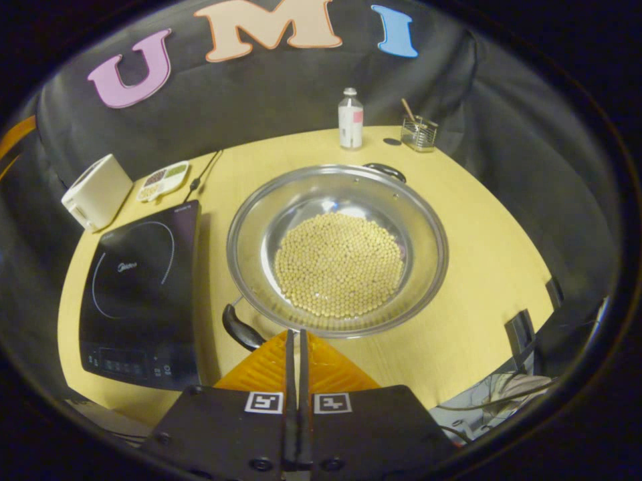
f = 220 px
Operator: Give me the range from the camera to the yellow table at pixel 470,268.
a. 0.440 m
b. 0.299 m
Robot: b
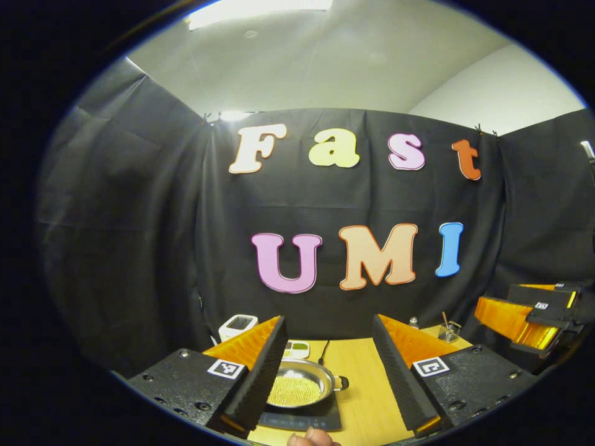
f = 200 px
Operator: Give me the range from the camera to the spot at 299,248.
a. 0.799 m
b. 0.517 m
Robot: a
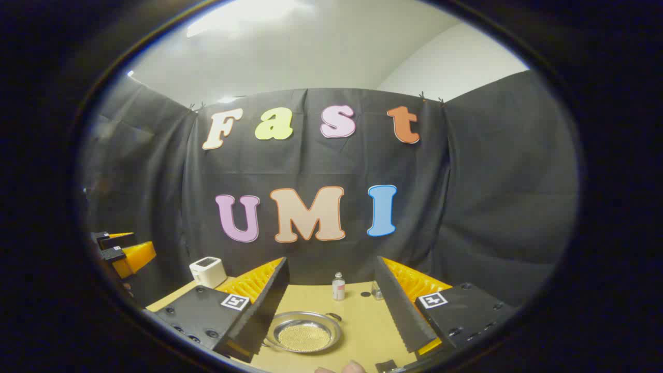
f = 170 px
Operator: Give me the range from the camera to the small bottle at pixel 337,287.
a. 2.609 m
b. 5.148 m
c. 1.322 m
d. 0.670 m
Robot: d
